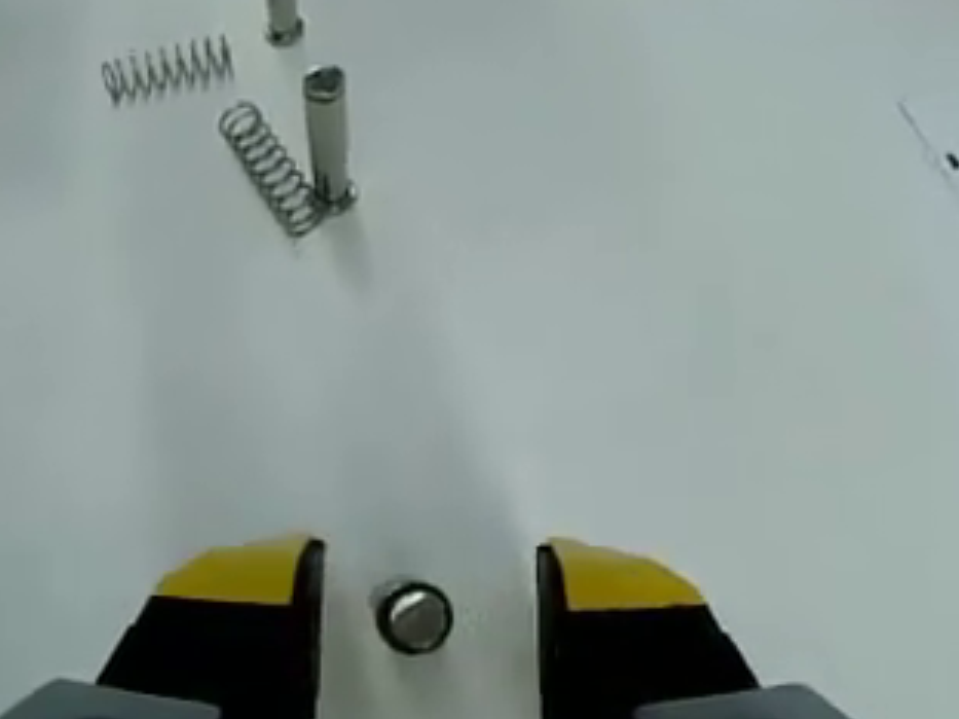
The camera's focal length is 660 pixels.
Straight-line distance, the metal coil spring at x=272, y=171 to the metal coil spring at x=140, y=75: 0.079 meters.
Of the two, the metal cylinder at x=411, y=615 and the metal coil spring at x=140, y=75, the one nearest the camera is the metal cylinder.
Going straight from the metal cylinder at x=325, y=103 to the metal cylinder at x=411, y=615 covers 0.129 meters.
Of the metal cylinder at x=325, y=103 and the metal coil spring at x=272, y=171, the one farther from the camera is the metal coil spring.
